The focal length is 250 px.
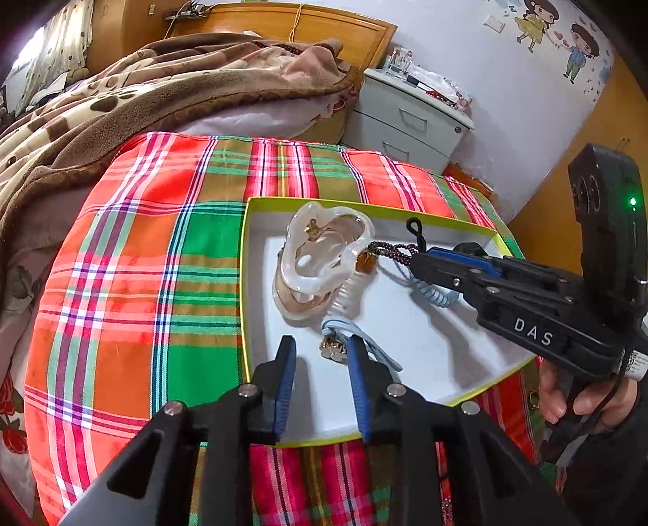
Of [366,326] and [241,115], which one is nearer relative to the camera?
[366,326]

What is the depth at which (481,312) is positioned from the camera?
4.08 inches

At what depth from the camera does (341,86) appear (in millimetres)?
539

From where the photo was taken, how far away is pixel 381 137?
0.760 meters

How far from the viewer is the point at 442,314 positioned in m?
0.188

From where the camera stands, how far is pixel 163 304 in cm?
13.4

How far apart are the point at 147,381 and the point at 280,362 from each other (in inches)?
3.30

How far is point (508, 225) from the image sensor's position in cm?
114.8

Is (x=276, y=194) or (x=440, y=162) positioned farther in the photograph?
(x=440, y=162)

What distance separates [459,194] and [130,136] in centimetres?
52.3

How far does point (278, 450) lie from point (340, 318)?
0.087m

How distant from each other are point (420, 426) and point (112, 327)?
0.170 m

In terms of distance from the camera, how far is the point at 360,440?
12.0cm

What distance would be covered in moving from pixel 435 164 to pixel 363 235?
2.634ft

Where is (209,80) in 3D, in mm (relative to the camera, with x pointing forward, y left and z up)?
(329, 212, 379)

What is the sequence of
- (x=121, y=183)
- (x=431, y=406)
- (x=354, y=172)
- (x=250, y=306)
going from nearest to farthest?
(x=431, y=406) < (x=250, y=306) < (x=121, y=183) < (x=354, y=172)

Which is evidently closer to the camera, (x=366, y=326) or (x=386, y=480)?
(x=386, y=480)

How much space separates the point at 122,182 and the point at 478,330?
0.367 meters

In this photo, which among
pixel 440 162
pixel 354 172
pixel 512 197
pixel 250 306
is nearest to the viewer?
pixel 250 306

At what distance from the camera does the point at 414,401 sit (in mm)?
72

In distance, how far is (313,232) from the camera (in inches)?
6.27

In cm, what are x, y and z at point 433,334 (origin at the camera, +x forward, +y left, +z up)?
(17.4, -8.7, -4.3)

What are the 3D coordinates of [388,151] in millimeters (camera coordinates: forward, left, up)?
(790, -243, 455)
